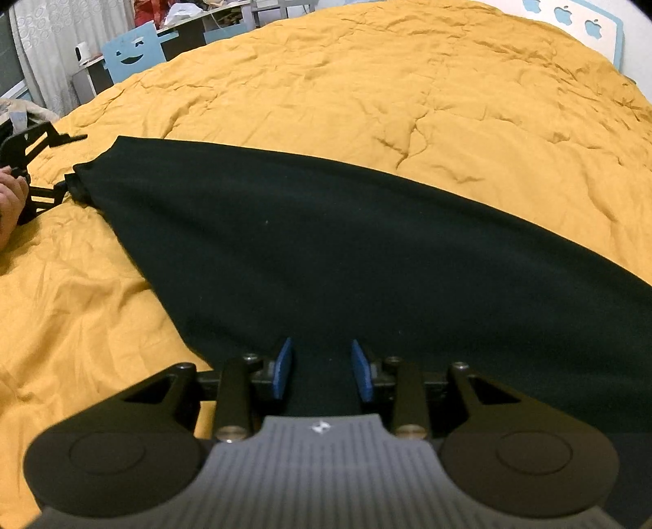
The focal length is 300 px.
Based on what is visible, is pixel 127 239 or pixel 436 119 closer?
pixel 127 239

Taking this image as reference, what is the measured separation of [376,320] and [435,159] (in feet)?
0.648

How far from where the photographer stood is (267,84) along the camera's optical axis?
0.459 meters

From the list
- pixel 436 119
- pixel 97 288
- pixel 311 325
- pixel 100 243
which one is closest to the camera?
pixel 311 325

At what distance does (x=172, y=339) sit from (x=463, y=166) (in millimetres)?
276

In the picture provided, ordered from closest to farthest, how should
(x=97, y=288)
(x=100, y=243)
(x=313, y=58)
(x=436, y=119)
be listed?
1. (x=97, y=288)
2. (x=100, y=243)
3. (x=436, y=119)
4. (x=313, y=58)

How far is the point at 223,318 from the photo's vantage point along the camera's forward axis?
0.141 metres

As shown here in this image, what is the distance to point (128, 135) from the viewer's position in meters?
0.388

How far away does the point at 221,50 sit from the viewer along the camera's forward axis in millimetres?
646

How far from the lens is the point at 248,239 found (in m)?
0.165

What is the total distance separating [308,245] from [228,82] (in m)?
0.531

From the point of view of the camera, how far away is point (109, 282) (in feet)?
0.615

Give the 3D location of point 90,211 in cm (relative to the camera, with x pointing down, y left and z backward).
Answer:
(-6.9, 26.6, -26.6)

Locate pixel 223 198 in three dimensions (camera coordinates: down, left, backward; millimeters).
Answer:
(-45, 61, -177)

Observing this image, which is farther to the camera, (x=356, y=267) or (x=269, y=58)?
(x=269, y=58)

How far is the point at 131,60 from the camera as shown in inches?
48.77

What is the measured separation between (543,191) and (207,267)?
283 mm

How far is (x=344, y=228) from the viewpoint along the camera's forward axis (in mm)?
158

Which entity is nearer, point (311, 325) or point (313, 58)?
point (311, 325)

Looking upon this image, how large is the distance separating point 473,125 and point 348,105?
164 millimetres

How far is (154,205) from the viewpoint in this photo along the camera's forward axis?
192mm

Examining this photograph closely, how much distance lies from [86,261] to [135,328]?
107mm

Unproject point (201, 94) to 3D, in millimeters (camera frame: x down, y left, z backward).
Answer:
(-335, 229, -465)
